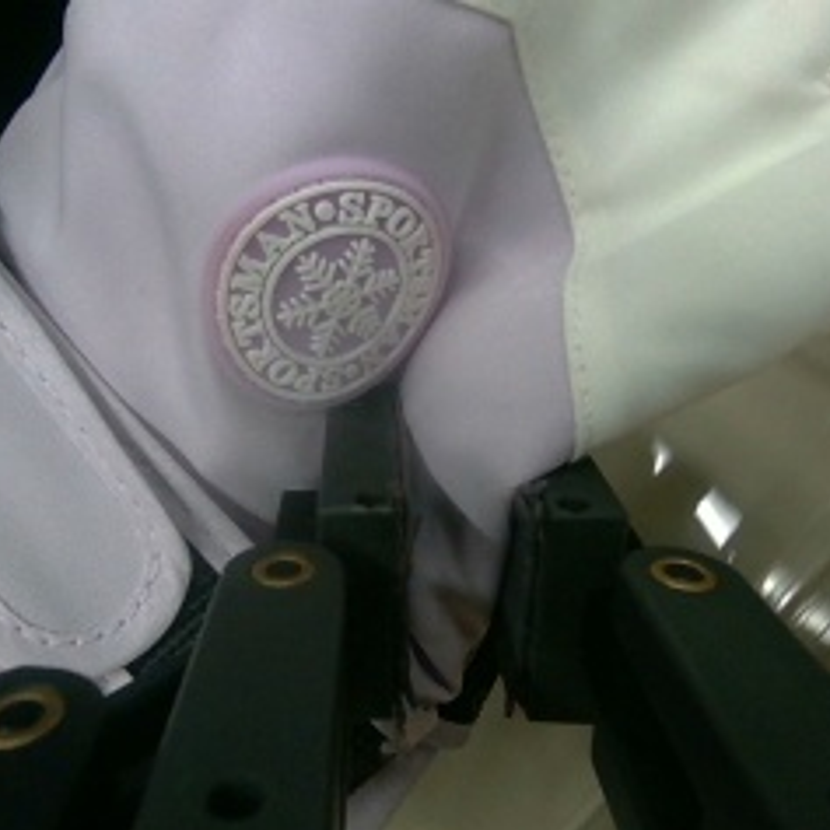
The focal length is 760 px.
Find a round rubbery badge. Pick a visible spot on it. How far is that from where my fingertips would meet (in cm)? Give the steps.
Where the fingertips would meet: at (423, 464), depth ~ 11.2 cm
Round rubbery badge: at (330, 292), depth ~ 7.8 cm
Ahead = object depth - fingertip depth = 7.8 - 11.2 = -3.4 cm
Right of the fingertips ~ -1.2 cm
Down from the fingertips ~ -2.0 cm
Distance = sqrt(ahead**2 + right**2 + down**2) = sqrt((-3.4)**2 + (-1.2)**2 + (-2.0)**2) = 4.1 cm
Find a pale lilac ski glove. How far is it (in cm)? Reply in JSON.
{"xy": [145, 316], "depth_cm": 7.8}
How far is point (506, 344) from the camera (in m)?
0.079
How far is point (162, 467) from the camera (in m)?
0.080
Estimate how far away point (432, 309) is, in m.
0.082
